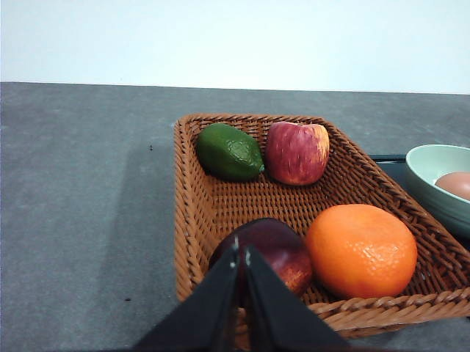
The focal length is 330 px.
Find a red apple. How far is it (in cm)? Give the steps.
Location: (297, 148)
Edges: (265, 151), (328, 156)
Span in the image = sqrt((328 - 265)^2 + (156 - 151)^2) = 63 px
True span: about 6.8 cm
Depth = focal length * true span / span in the image = 330 * 6.8 / 63 = 35.6 cm
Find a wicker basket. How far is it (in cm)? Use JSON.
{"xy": [213, 205], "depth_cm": 33.9}
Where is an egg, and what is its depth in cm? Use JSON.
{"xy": [456, 182], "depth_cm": 37.2}
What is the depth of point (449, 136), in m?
0.593
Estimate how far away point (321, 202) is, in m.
0.361
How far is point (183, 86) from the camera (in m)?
0.697
